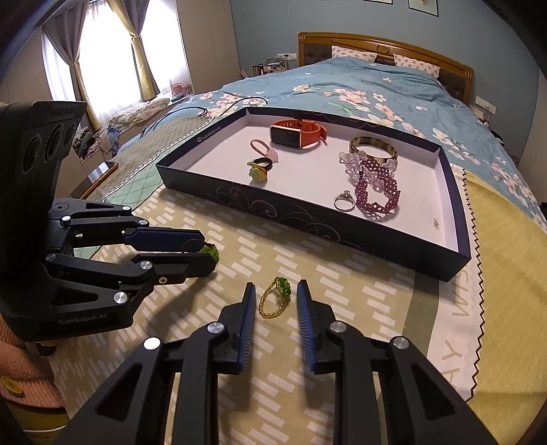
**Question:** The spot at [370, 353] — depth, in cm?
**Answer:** 6.5 cm

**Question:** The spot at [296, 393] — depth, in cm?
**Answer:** 8.9 cm

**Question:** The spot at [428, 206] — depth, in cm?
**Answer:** 16.2 cm

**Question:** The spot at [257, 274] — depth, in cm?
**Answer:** 13.8 cm

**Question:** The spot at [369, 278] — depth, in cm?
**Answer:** 12.8 cm

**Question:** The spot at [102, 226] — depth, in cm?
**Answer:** 10.7 cm

